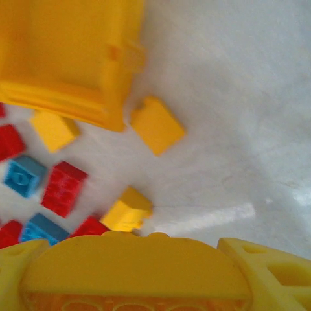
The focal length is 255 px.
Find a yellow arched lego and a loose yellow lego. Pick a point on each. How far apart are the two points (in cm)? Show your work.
Yellow arched lego: at (132, 273), depth ≈ 6.6 cm
Loose yellow lego: at (157, 125), depth ≈ 20.6 cm
Offset in the image plane ≈ 6.0 cm
Depth offset = 20.6 - 6.6 = 14.0 cm
Straight-line distance = sqrt(offset in the image plane^2 + depth offset^2) = sqrt(6.0^2 + 14.0^2) = 15.2 cm
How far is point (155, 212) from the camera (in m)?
0.248
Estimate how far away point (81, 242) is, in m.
0.078
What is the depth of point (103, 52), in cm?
21.5
